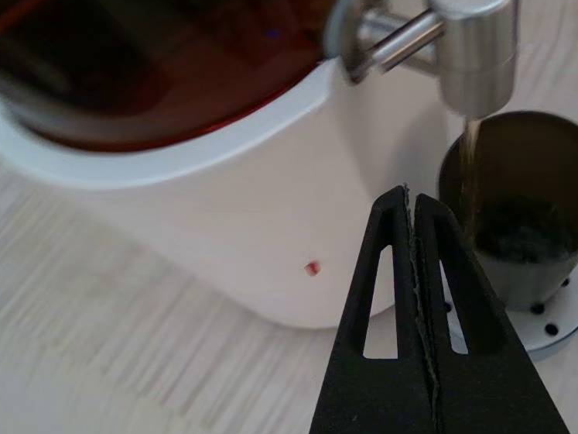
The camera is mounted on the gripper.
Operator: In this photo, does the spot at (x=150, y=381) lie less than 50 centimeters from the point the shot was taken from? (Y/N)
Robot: Y
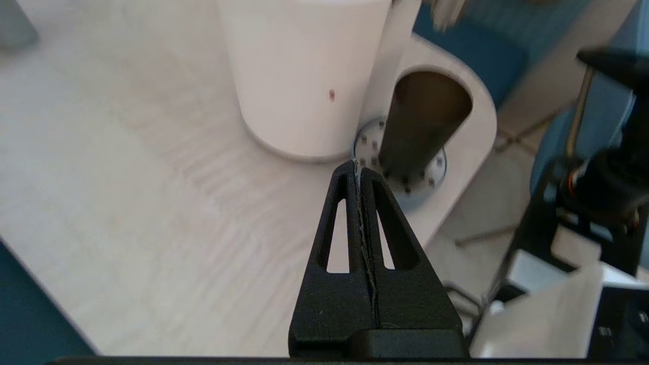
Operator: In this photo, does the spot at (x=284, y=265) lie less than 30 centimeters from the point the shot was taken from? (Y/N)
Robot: N
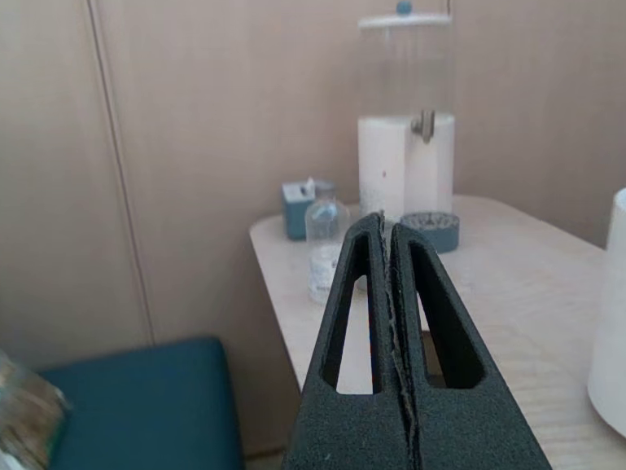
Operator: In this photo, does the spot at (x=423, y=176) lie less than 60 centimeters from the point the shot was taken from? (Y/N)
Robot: N
